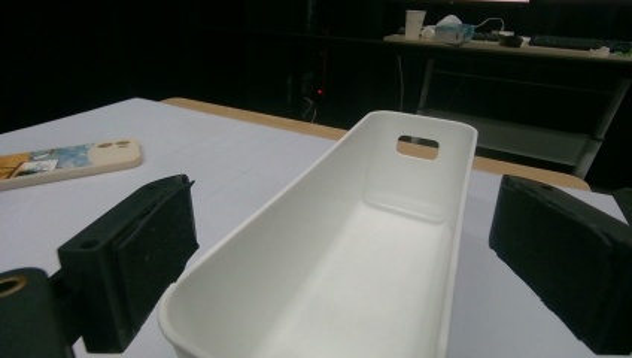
<question>distance camera the surface at x=503, y=67
Answer in millimeters.</question>
<answer>1569 mm</answer>
<question>i need the depth for the surface at x=117, y=342
Answer in millimeters.</question>
<answer>66 mm</answer>
<question>The surface at x=386, y=194 or the surface at x=322, y=221, farther from camera?</question>
<answer>The surface at x=386, y=194</answer>
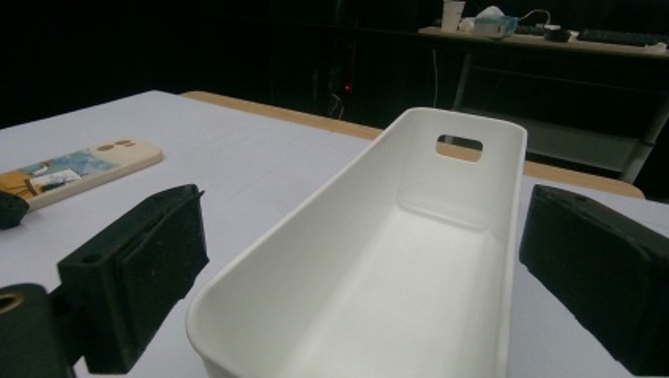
<question>distance camera the surface at x=500, y=70
Answer in millimeters.</question>
<answer>1623 mm</answer>
<question>i need the depth for the surface at x=406, y=54
Answer in millimeters.</question>
<answer>1724 mm</answer>
<question>The surface at x=556, y=109 or the surface at x=139, y=170, farther from camera?</question>
<answer>The surface at x=556, y=109</answer>
